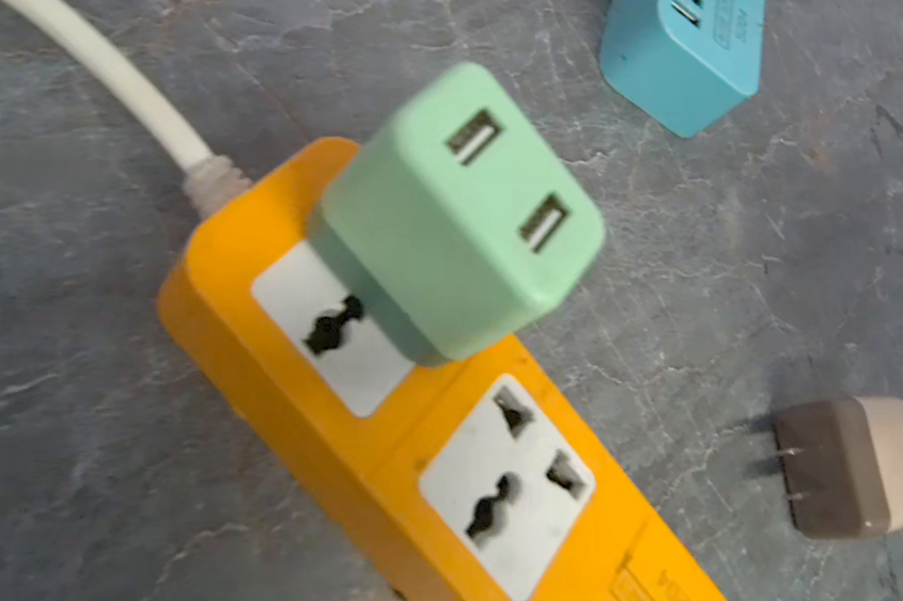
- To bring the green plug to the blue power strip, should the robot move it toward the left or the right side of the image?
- Right
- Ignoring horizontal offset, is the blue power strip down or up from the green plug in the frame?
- Up
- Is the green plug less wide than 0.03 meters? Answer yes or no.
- No
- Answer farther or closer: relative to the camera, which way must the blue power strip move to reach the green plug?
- Closer
